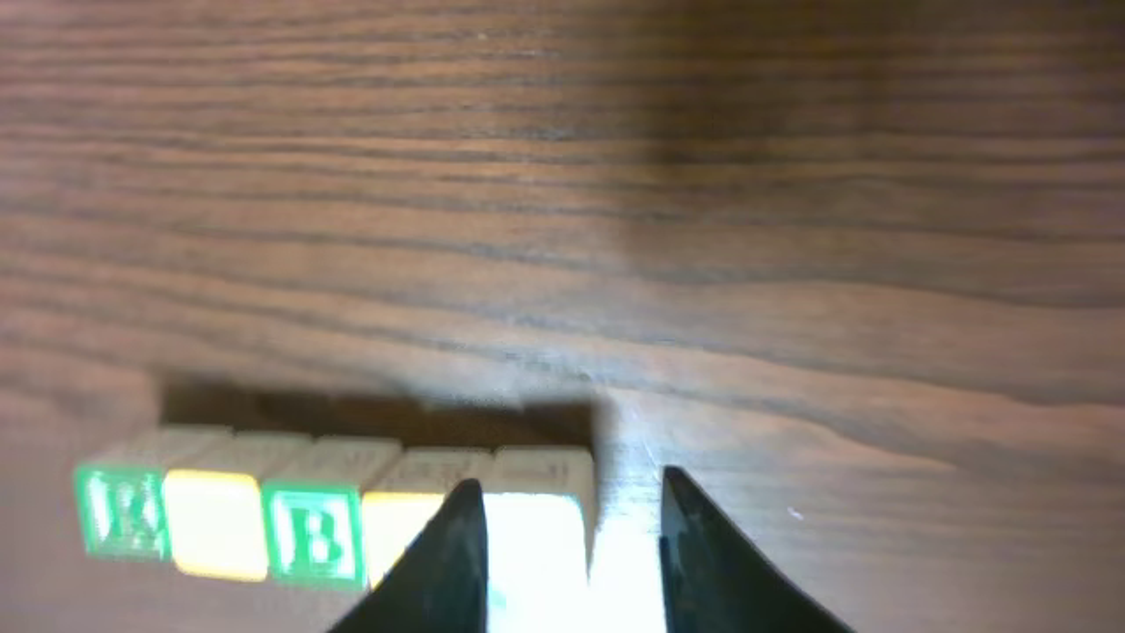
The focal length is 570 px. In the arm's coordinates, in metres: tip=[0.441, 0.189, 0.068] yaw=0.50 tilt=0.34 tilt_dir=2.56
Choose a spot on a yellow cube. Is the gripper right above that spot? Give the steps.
Yellow cube: pixel (213, 491)
Spot straight below the gripper: (600, 400)
Offset right in the image ≈ -0.106 m
Offset up in the image ≈ -0.024 m
Image right, in the arm's axes = (cos(yaw), sin(yaw)) = (cos(0.50), sin(0.50)) = (0.878, 0.479)
Image up, in the arm's axes = (-sin(yaw), cos(yaw)) = (-0.479, 0.878)
Move = offset right · image right + offset up · image up = -0.106 · (0.878, 0.479) + (-0.024) · (-0.479, 0.878) = (-0.082, -0.072) m
Goal = tip + move = (0.441, 0.189) + (-0.082, -0.072) = (0.359, 0.117) m
Length of the move = √((-0.082)² + (-0.072)²) = 0.109 m
Lined up (within 0.02 m)? 0.109 ≥ 0.02, so no
